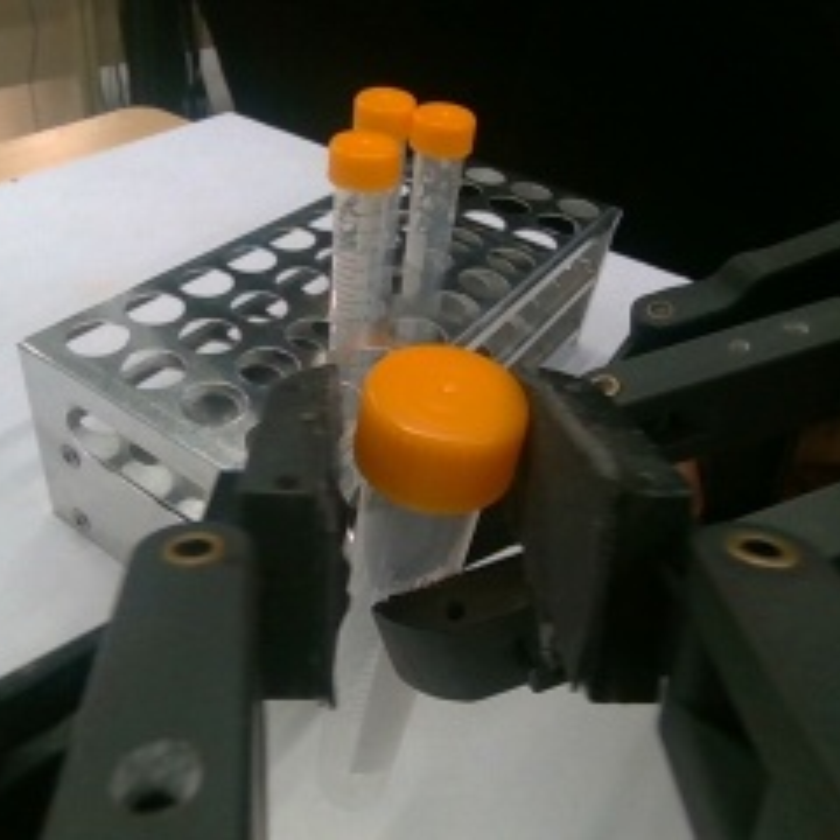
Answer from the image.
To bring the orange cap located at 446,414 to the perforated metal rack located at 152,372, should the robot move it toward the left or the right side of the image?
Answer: left
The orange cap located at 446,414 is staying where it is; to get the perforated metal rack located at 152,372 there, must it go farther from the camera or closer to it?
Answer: closer
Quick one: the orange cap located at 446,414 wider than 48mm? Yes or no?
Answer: no
